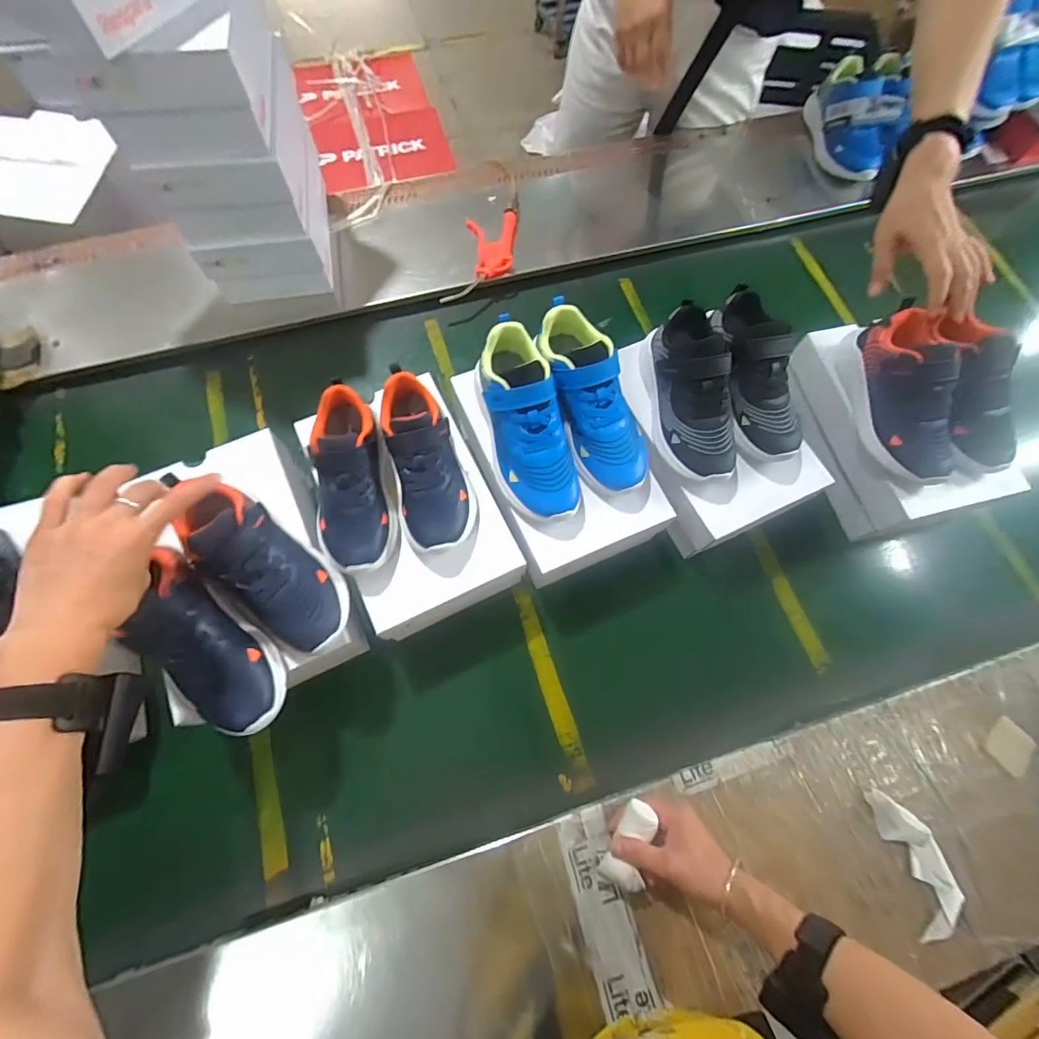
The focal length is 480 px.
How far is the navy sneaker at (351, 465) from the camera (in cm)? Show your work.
Edges: (336, 381), (359, 570)
Actual size across the view ≈ 20.7 cm
Apparent size = √((359 - 336)² + (570 - 381)²) = 190 px
Distance = focal length · actual size / apparent size = 480 · 20.7 / 190 = 52.3 cm
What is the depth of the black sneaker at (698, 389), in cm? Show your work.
Edges: (685, 301), (704, 478)
Actual size across the view ≈ 21.8 cm
Apparent size = √((704 - 685)² + (478 - 301)²) = 178 px
Distance = focal length · actual size / apparent size = 480 · 21.8 / 178 = 58.8 cm
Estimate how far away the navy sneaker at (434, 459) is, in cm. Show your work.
Edges: (391, 366), (452, 547)
Actual size across the view ≈ 21.0 cm
Apparent size = √((452 - 391)² + (547 - 366)²) = 191 px
Distance = focal length · actual size / apparent size = 480 · 21.0 / 191 = 52.8 cm
